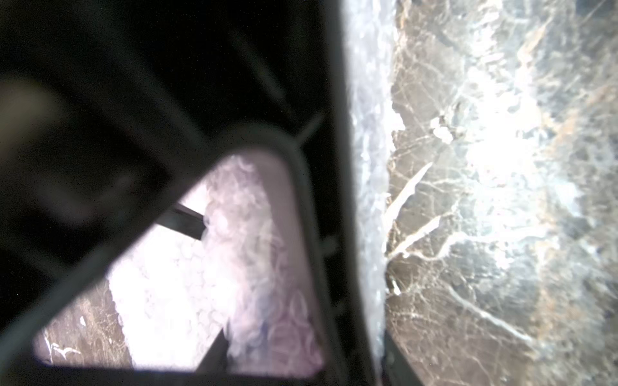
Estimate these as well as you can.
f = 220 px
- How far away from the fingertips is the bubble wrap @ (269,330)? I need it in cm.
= 4.1
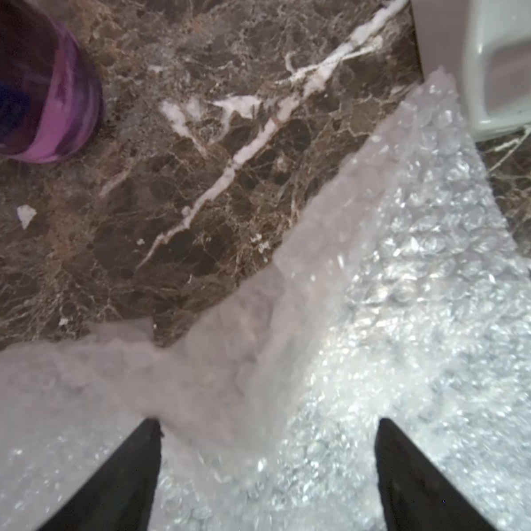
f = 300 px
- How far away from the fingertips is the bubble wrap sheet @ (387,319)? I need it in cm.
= 8.5
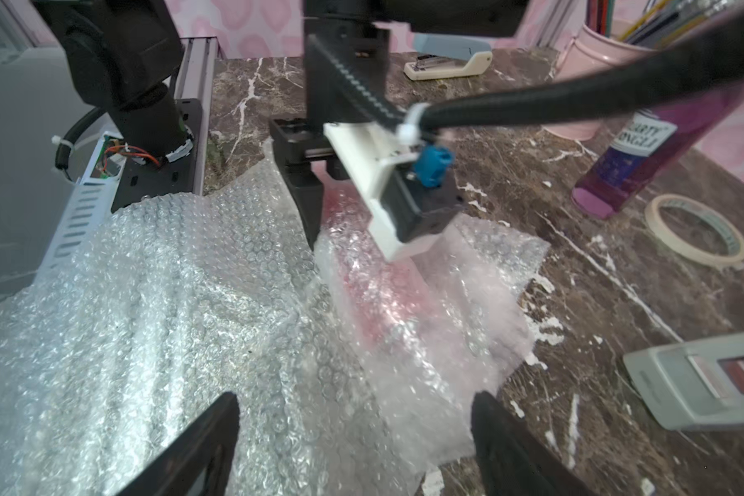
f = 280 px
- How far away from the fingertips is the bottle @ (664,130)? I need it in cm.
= 34.6
